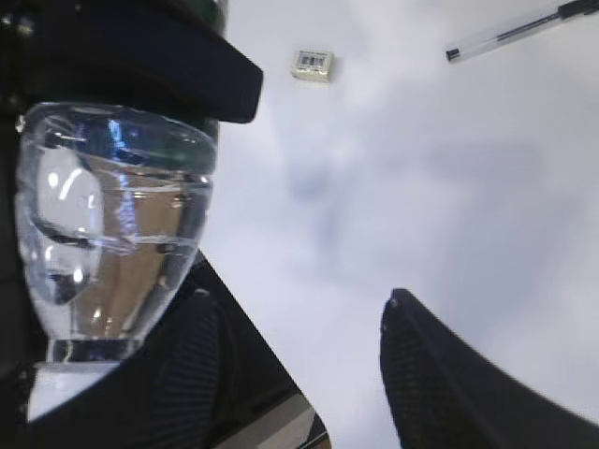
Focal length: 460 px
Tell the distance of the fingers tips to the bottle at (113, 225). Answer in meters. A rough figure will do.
I estimate 0.06 m.

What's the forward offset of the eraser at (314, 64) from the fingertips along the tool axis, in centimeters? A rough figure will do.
It's 29 cm.

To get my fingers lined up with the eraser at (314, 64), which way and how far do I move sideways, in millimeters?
It's 20 mm right.

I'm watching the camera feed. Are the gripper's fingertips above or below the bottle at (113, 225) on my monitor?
In the camera image, the gripper's fingertips are below the bottle at (113, 225).

